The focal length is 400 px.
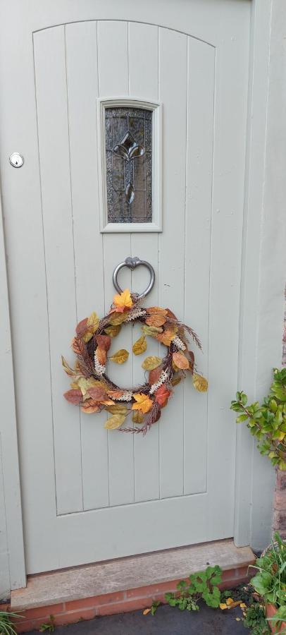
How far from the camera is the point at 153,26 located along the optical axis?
58.6 inches

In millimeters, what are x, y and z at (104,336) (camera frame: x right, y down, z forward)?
(-151, 73, 1564)

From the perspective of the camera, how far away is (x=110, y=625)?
5.25 ft

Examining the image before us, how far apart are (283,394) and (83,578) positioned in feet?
3.72

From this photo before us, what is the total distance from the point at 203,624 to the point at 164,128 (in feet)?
6.48

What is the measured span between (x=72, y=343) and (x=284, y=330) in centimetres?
91

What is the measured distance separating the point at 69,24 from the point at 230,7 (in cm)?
64

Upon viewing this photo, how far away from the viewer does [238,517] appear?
184 centimetres

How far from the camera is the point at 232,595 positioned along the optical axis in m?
1.74

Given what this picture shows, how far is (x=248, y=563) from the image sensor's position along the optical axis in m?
1.77

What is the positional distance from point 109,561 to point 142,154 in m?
1.73

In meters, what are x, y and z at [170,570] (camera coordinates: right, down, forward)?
(0.12, 1.09, 1.72)

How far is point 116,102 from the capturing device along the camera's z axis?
150 cm

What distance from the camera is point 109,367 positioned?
1.64 m

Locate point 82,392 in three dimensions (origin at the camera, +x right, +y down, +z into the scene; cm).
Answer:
(-24, 29, 156)

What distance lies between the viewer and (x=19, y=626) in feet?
5.10

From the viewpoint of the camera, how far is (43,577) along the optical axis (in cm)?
167

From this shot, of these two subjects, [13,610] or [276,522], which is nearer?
[13,610]

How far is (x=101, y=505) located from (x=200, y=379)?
2.29ft

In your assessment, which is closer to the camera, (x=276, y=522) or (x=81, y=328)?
(x=81, y=328)
